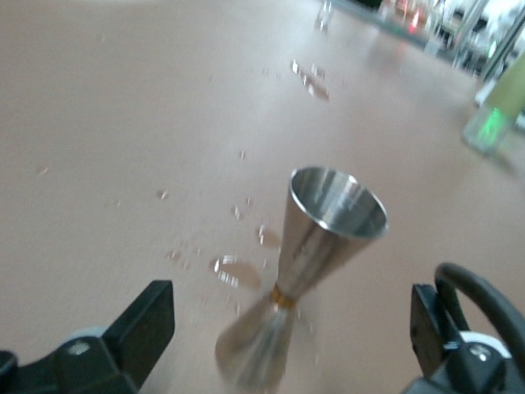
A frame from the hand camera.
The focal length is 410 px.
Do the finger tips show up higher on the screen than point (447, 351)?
yes

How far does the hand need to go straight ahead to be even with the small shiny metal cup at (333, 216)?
roughly 3.0 centimeters

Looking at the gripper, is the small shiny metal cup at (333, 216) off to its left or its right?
right

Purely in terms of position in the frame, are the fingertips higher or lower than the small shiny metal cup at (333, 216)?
lower

